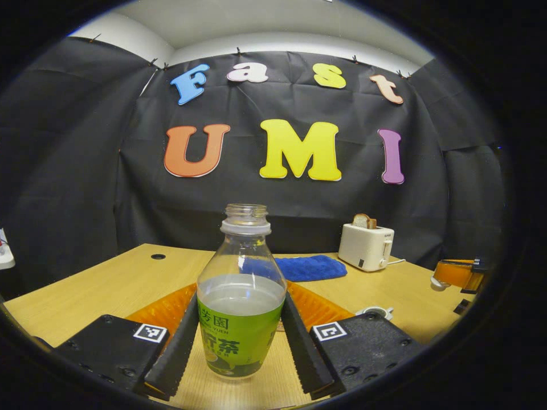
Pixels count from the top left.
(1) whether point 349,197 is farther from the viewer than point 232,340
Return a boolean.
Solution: true
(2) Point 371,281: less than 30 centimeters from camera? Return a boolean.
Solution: false
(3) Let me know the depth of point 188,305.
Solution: about 8.7 centimeters
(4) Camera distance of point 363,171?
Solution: about 67.5 centimeters
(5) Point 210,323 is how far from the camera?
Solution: about 8.3 centimeters
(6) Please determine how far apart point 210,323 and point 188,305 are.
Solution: about 1.9 centimeters
